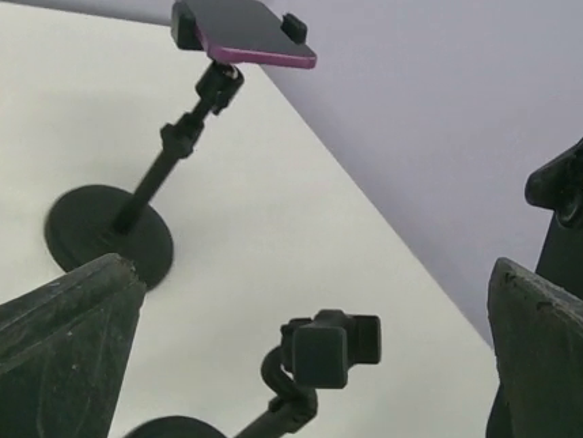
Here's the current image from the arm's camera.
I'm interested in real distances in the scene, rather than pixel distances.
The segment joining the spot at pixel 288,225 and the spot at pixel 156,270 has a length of 22 centimetres.
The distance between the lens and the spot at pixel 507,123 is 79 centimetres.
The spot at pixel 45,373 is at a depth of 11 centimetres.
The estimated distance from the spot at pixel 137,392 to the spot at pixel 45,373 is 36 centimetres.
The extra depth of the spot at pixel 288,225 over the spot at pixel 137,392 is 26 centimetres.
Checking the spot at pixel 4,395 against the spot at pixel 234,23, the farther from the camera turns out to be the spot at pixel 234,23.
